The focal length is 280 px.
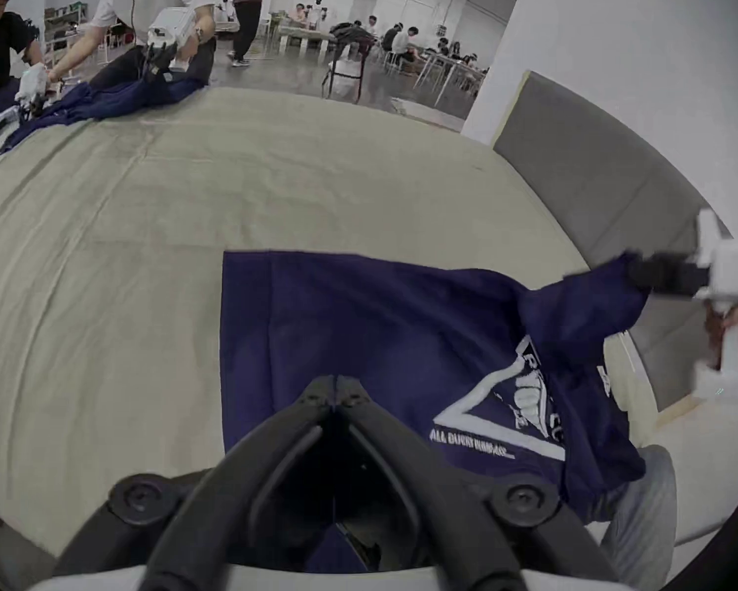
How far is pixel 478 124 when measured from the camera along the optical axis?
1.25 m

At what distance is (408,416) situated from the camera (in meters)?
0.24

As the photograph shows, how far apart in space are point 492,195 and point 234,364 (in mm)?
695

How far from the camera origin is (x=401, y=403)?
0.25 metres

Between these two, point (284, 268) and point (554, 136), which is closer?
point (284, 268)

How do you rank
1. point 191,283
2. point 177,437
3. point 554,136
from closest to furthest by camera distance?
point 177,437 → point 191,283 → point 554,136

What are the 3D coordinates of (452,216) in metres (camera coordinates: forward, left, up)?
(0.520, -0.166, 0.151)

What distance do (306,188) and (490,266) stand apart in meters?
0.34

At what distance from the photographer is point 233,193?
14.48 inches

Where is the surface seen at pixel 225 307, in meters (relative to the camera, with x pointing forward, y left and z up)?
(0.260, 0.145, -0.015)

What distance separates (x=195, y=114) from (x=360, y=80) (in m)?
2.62

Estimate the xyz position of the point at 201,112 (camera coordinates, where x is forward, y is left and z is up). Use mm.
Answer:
(504, 406, 446)

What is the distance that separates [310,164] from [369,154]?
16.5cm

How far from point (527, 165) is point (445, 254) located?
721mm

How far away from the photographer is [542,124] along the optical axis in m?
0.74

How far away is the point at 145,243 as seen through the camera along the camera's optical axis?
0.882ft

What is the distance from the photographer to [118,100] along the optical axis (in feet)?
1.32

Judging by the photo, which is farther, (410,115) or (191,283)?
(410,115)

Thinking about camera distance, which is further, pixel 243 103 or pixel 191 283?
pixel 243 103

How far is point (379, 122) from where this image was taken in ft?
2.45

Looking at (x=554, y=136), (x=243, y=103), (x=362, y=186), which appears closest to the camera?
(x=362, y=186)

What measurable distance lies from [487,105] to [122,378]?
5.464ft

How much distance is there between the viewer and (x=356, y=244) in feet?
1.27
